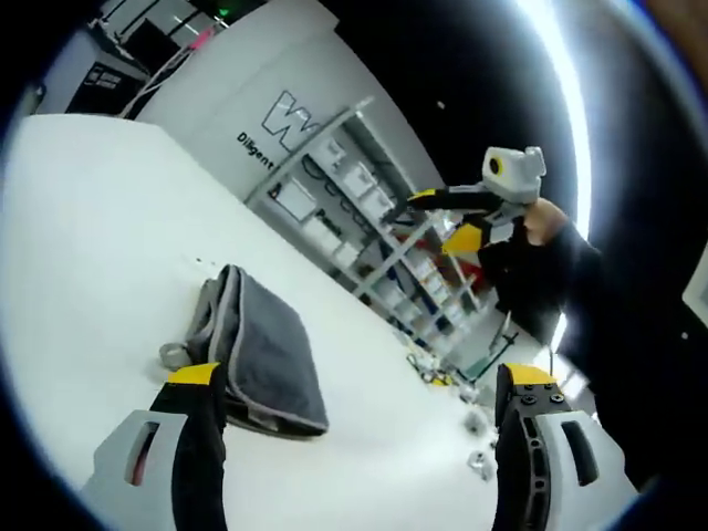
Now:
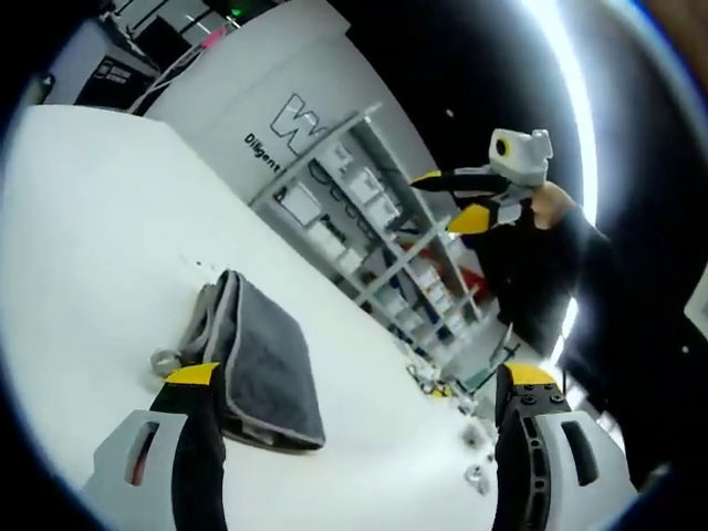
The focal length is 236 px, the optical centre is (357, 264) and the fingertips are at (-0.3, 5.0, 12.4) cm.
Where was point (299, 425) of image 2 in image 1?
[301, 410]
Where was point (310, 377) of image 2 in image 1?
[311, 365]
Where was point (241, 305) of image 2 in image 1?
[243, 298]
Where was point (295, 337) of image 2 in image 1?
[296, 328]
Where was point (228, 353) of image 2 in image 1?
[232, 343]
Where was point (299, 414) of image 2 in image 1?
[301, 399]
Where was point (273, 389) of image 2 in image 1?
[276, 377]
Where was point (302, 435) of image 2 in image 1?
[305, 419]
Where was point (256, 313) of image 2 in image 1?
[257, 305]
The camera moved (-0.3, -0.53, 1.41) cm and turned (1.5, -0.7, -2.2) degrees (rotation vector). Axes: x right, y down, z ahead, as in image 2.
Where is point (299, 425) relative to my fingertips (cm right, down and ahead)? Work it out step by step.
In image 1: (301, 410)
Lens distortion: too large to triangulate
Estimated depth ~ 19.8 cm
Right of the camera ~ -6.1 cm
Down from the camera ~ 16.8 cm
Offset = (right, down, depth) - fingertips = (-6.1, 16.8, 19.8) - (-0.3, 5.0, 12.4) = (-5.8, 11.8, 7.4) cm
Between the fingers? no
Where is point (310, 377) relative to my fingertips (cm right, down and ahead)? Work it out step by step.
In image 1: (311, 365)
Lens distortion: small
Corrected for the turn = (311, 365) rotated by (-1.5, 0.7, 2.2) degrees = (309, 370)
Shift in y = 370 - 377 = -7 px, too small to triangulate
Estimated depth ~ 28.2 cm
Right of the camera ~ -6.3 cm
Down from the camera ~ 15.0 cm
Offset = (right, down, depth) - fingertips = (-6.3, 15.0, 28.2) - (-0.3, 5.0, 12.4) = (-6.0, 10.0, 15.8) cm
Between the fingers? no
